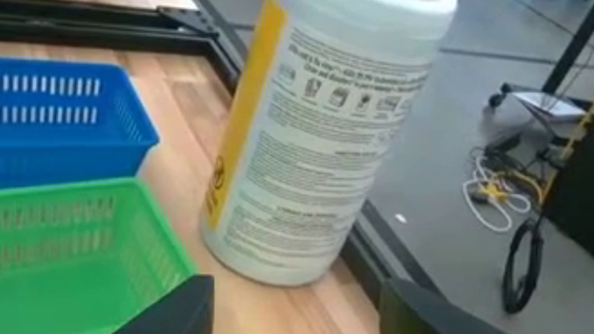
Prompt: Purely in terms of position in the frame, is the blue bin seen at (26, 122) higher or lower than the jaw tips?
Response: higher

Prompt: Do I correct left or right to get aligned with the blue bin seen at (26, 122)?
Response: left

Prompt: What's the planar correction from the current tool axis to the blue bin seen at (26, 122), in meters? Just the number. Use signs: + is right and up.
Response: -0.195, -0.055

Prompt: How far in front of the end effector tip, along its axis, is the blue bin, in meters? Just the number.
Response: 0.370

